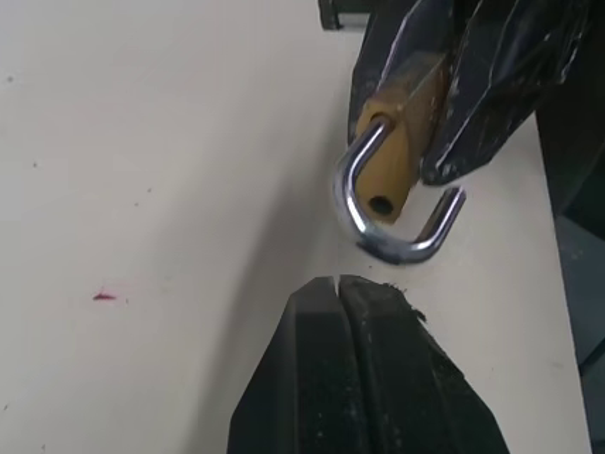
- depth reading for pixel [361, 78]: 11 centimetres.
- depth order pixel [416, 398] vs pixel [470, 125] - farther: Pixel [470, 125].
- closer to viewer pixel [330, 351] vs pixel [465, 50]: Pixel [330, 351].
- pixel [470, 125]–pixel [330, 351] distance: 5 centimetres.
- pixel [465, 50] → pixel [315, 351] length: 6 centimetres.
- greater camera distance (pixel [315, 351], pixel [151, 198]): Pixel [151, 198].
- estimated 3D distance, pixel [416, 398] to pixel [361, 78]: 7 centimetres.
